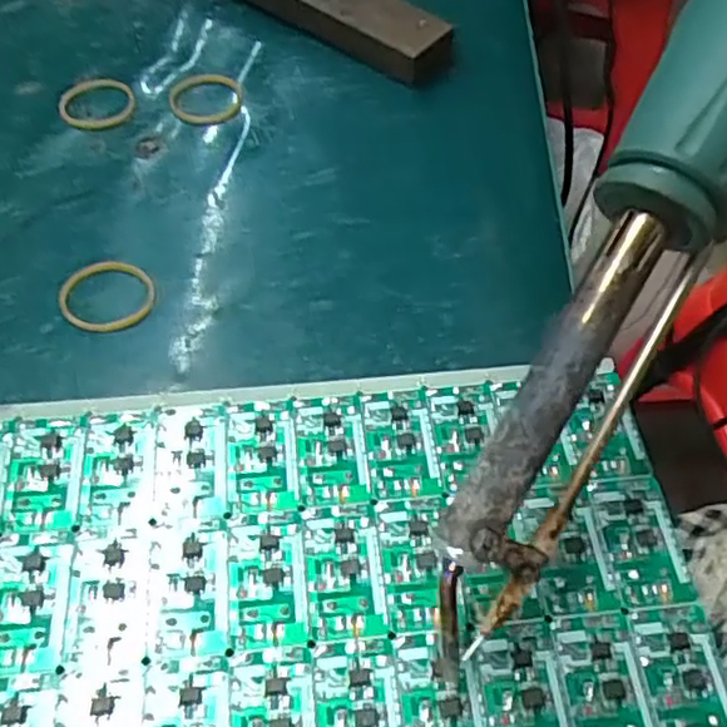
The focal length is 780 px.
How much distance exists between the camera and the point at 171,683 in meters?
0.178

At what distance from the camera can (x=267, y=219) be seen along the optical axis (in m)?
0.285

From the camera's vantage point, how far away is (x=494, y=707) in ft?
0.584

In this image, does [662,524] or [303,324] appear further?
[303,324]

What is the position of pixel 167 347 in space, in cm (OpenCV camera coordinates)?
(-6.3, -0.5, 24.9)

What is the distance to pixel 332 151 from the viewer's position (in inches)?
12.07

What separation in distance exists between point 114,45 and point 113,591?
0.834 ft

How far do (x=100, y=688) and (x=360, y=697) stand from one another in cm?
5.9

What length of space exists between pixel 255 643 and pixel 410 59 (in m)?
0.242

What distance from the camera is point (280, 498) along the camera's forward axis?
20.7cm

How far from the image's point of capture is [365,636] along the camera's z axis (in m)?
0.186

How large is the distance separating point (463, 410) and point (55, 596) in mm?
117

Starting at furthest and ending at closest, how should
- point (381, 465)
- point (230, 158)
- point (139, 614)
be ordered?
1. point (230, 158)
2. point (381, 465)
3. point (139, 614)

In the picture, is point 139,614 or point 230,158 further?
point 230,158

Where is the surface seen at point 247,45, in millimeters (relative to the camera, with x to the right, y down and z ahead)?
(-52, -142, 348)

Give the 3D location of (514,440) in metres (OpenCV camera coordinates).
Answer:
(0.032, 0.016, 0.163)

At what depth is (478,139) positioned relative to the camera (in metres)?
0.323

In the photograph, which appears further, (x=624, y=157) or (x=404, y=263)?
(x=404, y=263)

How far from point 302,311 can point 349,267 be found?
25 mm

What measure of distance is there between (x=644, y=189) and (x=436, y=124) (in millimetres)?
175

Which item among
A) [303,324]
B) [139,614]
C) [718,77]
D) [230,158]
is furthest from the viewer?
[230,158]

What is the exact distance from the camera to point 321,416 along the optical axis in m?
0.221

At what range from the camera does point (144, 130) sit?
311 mm
